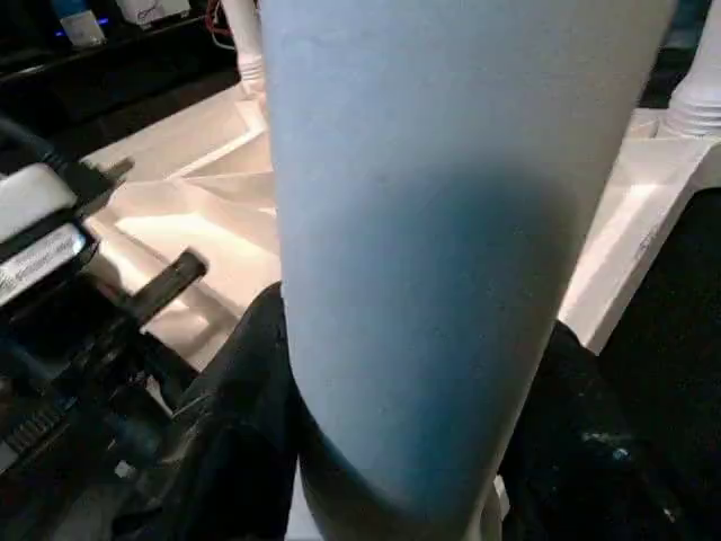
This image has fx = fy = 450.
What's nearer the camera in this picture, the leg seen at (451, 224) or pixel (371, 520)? leg seen at (451, 224)
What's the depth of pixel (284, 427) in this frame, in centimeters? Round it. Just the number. 7
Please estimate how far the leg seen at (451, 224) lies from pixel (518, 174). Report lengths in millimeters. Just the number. 8
